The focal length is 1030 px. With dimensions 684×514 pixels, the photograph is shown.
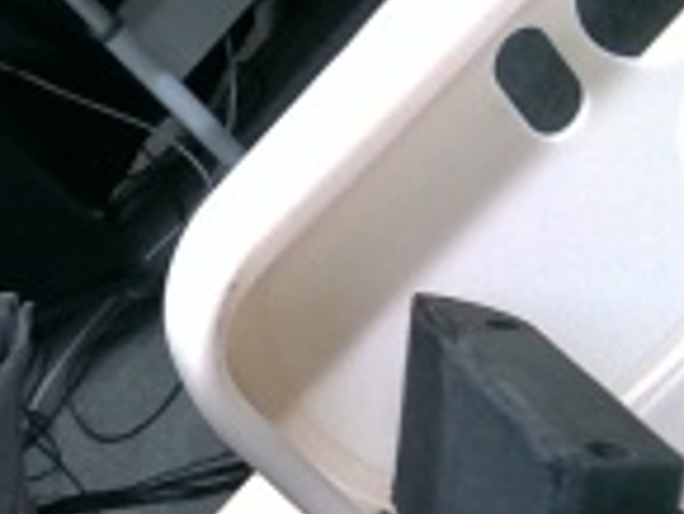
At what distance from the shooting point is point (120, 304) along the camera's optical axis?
1.711 meters

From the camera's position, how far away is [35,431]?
164.9 centimetres

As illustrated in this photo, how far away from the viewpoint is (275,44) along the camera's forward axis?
1.945m

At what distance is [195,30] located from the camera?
1546 mm

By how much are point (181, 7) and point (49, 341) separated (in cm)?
63.4

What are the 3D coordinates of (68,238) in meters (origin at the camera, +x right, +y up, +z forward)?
(-0.428, 0.032, 1.571)

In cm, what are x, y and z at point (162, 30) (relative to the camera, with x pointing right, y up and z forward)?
(-26.5, 32.8, 151.4)

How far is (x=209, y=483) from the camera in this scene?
1320mm

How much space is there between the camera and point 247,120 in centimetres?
183.2

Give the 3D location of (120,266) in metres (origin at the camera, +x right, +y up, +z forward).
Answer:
(-0.357, -0.014, 1.620)

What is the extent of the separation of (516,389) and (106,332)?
1.671 m

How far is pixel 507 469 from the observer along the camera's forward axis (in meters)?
0.087

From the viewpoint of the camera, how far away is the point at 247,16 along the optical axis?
1.975 meters

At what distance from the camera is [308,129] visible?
96 mm
